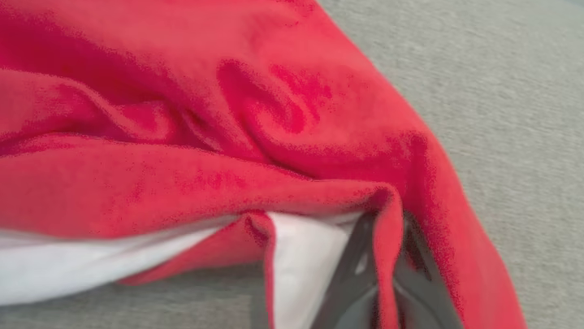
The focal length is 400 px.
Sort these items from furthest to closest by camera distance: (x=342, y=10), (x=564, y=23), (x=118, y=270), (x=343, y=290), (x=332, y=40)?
(x=564, y=23) → (x=342, y=10) → (x=332, y=40) → (x=118, y=270) → (x=343, y=290)

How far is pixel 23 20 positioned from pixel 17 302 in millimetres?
82

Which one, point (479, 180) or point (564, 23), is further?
point (564, 23)

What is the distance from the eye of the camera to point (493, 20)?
0.224 m

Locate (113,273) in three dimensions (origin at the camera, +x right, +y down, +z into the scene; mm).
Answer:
(-48, 30, 115)

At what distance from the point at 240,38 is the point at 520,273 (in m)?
0.132

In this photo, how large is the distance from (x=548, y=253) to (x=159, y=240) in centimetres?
14.1

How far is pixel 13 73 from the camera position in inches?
5.03

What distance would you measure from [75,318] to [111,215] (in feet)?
0.102

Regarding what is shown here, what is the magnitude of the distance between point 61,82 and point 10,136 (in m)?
0.020

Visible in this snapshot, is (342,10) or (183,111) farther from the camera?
(342,10)

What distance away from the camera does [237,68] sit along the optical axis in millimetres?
132

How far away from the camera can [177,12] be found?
14.8cm

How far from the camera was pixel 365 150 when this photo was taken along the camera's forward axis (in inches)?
4.58

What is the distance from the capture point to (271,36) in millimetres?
149

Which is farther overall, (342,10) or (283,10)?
(342,10)

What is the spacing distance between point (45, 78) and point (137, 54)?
0.085ft

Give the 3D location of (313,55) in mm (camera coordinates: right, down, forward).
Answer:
(8, -37, 141)

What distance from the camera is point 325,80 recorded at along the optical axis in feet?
0.436

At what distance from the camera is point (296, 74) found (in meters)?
0.136

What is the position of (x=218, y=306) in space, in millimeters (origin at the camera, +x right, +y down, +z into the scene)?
(-22, 42, 120)

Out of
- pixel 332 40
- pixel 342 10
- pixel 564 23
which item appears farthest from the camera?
pixel 564 23

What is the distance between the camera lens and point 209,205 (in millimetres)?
115
